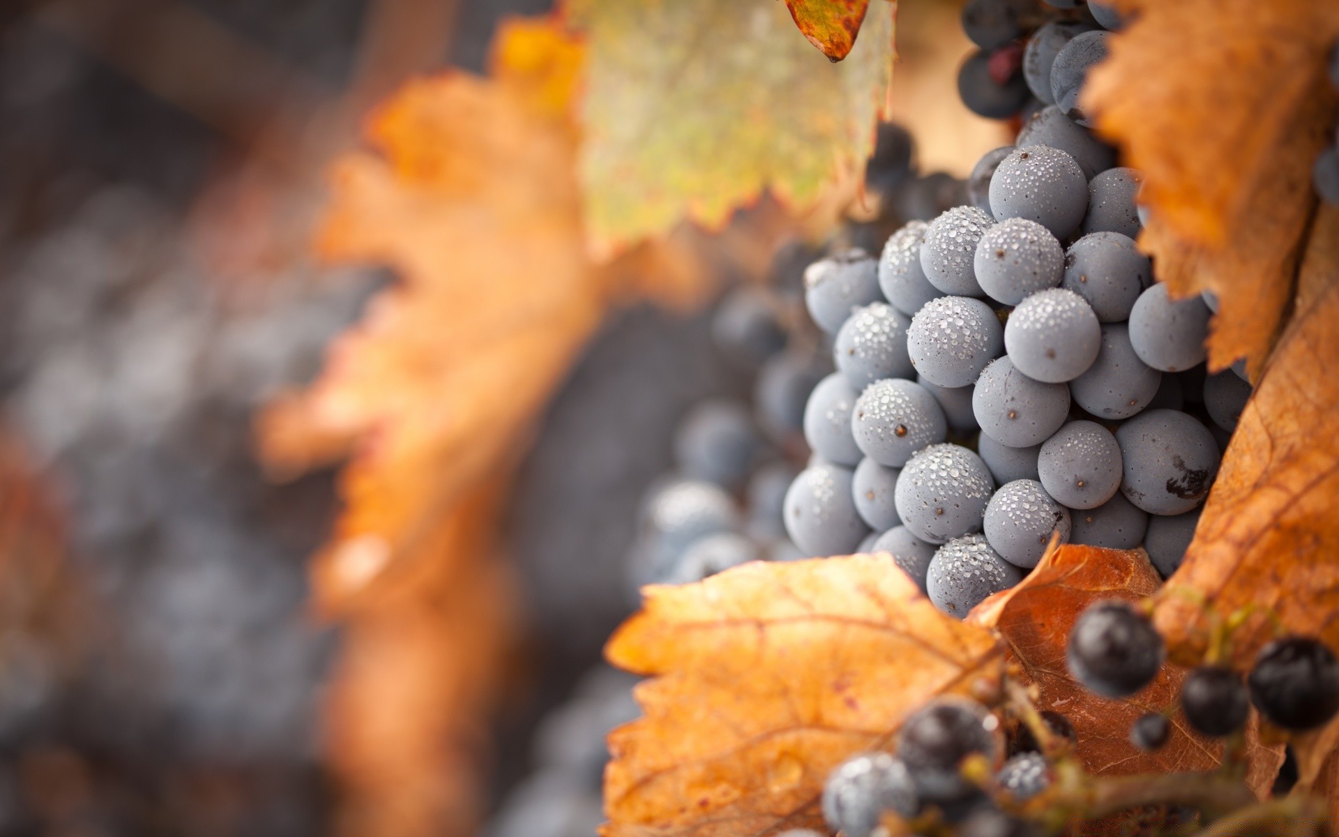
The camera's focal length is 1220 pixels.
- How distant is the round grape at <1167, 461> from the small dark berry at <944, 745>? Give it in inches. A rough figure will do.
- Around 2 inches
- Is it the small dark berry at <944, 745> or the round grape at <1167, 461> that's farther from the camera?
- The round grape
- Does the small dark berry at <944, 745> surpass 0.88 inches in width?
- No
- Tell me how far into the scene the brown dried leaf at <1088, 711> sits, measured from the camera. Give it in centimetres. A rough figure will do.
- Around 17 centimetres
